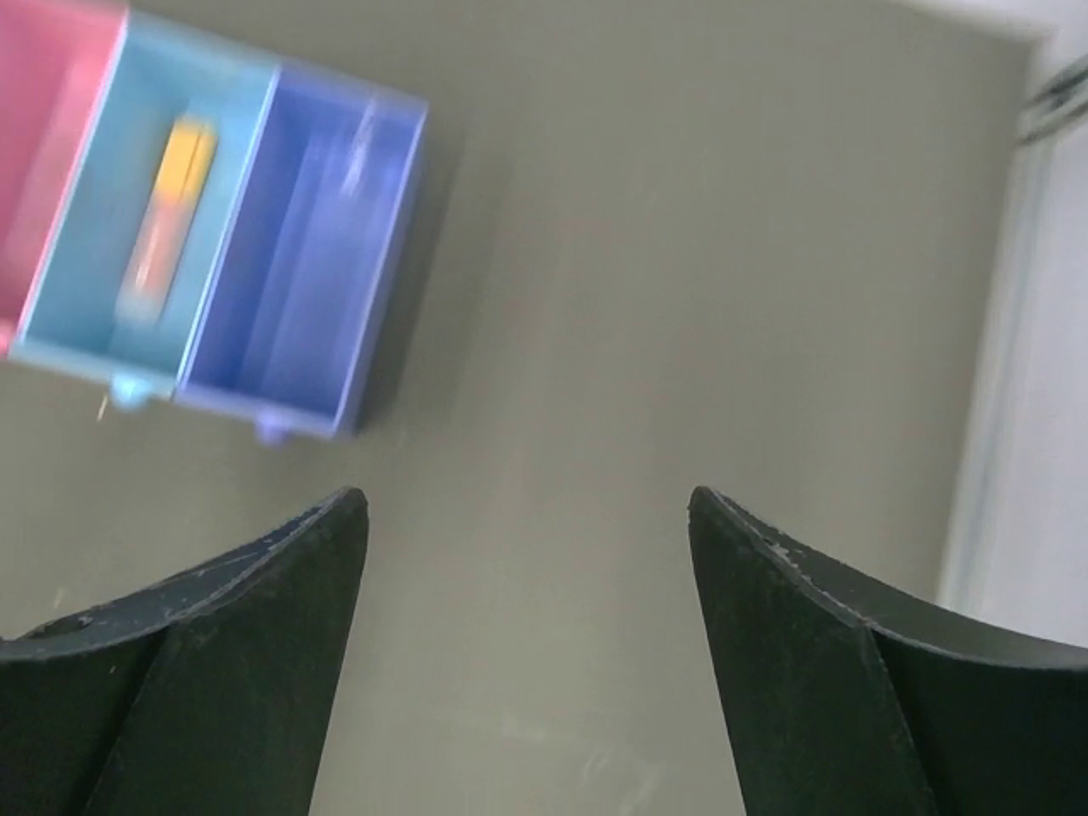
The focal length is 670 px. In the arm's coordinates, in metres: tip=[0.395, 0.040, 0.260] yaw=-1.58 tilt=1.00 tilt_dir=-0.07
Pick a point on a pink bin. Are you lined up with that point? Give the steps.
Pink bin: at (58, 46)
Going straight down, the gripper lands at: (489, 499)
Offset right in the image: about -0.243 m
Offset up in the image: about 0.244 m
Image right, in the arm's axes = (cos(yaw), sin(yaw)) = (cos(-1.58), sin(-1.58)) = (-0.009, -1.000)
Image up, in the arm's axes = (-sin(yaw), cos(yaw)) = (1.000, -0.009)
Move = offset right * image right + offset up * image up = -0.243 * (-0.009, -1.000) + 0.244 * (1.000, -0.009) = (0.246, 0.241) m
New position = tip + move = (0.395, 0.040) + (0.246, 0.241) = (0.641, 0.281) m
Length of the move = sqrt(0.246^2 + 0.241^2) = 0.344 m
Lined up (within 0.02 m)? 0.344 >= 0.02, so no
